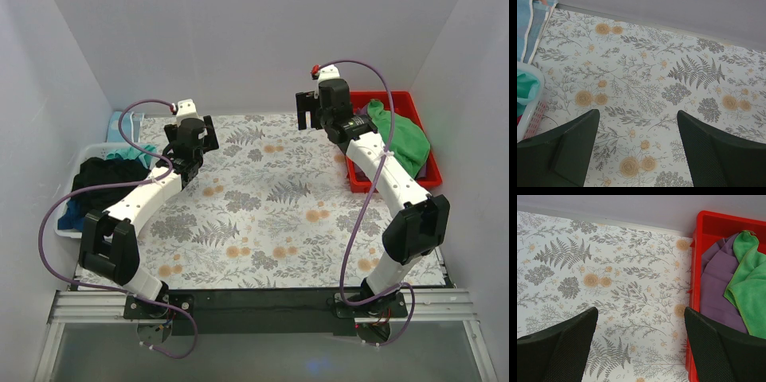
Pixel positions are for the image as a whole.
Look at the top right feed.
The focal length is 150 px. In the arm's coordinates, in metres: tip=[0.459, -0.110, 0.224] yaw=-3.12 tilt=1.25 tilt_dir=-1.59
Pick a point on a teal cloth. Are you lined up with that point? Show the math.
Teal cloth: at (525, 89)
Where the gripper would land, going straight down: (627, 135)
Error right in the picture ≈ -0.171 m
Error up in the picture ≈ 0.057 m
Picture right, in the arm's axes = (cos(yaw), sin(yaw)) = (cos(-3.12), sin(-3.12)) = (-1.000, -0.022)
Picture up, in the arm's axes = (-sin(yaw), cos(yaw)) = (0.022, -1.000)
Move = error right × picture right + error up × picture up = -0.171 × (-1.000, -0.022) + 0.057 × (0.022, -1.000) = (0.172, -0.053) m
New position = tip + move = (0.459, -0.110) + (0.172, -0.053) = (0.631, -0.163) m
Length of the move = √(0.172² + (-0.053)²) = 0.180 m
Lined up (within 0.02 m)? 0.180 ≥ 0.02, so no
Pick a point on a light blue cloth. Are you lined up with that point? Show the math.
Light blue cloth: at (528, 23)
Where the gripper would land, going straight down: (627, 135)
Error right in the picture ≈ -0.261 m
Error up in the picture ≈ 0.270 m
Picture right, in the arm's axes = (cos(yaw), sin(yaw)) = (cos(-3.12), sin(-3.12)) = (-1.000, -0.022)
Picture up, in the arm's axes = (-sin(yaw), cos(yaw)) = (0.022, -1.000)
Move = error right × picture right + error up × picture up = -0.261 × (-1.000, -0.022) + 0.270 × (0.022, -1.000) = (0.267, -0.264) m
New position = tip + move = (0.459, -0.110) + (0.267, -0.264) = (0.726, -0.374) m
Length of the move = √(0.267² + (-0.264)²) = 0.375 m
Lined up (within 0.02 m)? 0.375 ≥ 0.02, so no
